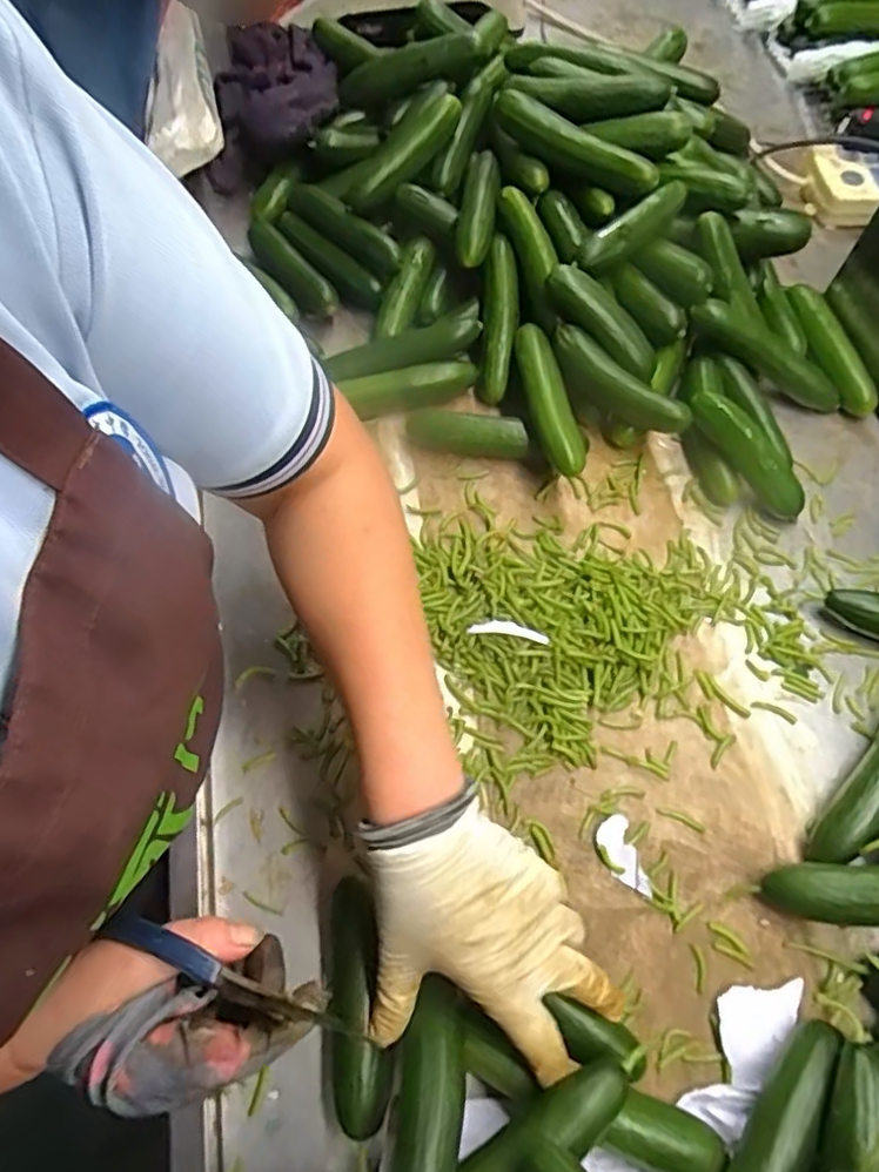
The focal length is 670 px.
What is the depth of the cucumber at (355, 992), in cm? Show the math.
Opposite edges: (349, 877), (365, 1140)
True size ≈ 14.5 cm
Apparent size = √((365 - 349)² + (1140 - 877)²) = 263 px
Distance = focal length × true size / apparent size = 670 × 14.5 / 263 = 36.9 cm
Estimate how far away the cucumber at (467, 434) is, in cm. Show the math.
Opposite edges: (405, 426), (529, 442)
True size ≈ 10.1 cm
Apparent size = √((529 - 405)² + (442 - 426)²) = 125 px
Distance = focal length × true size / apparent size = 670 × 10.1 / 125 = 54.1 cm
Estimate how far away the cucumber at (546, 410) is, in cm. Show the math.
Opposite edges: (520, 327), (574, 478)
True size ≈ 12.5 cm
Apparent size = √((574 - 520)² + (478 - 327)²) = 160 px
Distance = focal length × true size / apparent size = 670 × 12.5 / 160 = 52.3 cm
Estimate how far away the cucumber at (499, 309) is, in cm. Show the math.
Opposite edges: (504, 236), (496, 406)
True size ≈ 14.3 cm
Apparent size = √((504 - 496)² + (406 - 236)²) = 170 px
Distance = focal length × true size / apparent size = 670 × 14.3 / 170 = 56.4 cm
